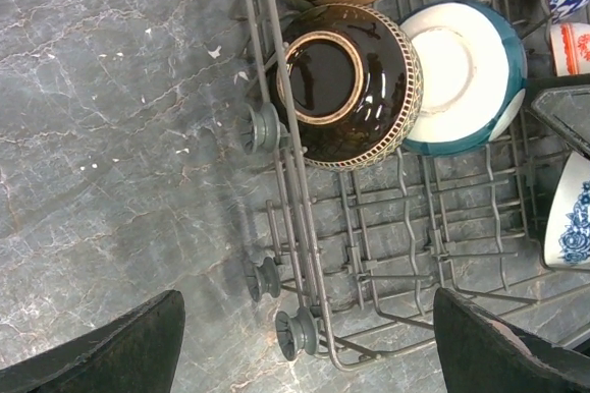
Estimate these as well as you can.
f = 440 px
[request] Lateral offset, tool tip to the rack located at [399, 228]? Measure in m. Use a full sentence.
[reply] In the left-right direction, the rack located at [399, 228] is displaced from the claw by 0.080 meters right.
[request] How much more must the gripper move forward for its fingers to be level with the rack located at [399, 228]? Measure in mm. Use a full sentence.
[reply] Projected onto the approach axis, the distance from the fingertips to the rack located at [399, 228] comes to 175 millimeters.
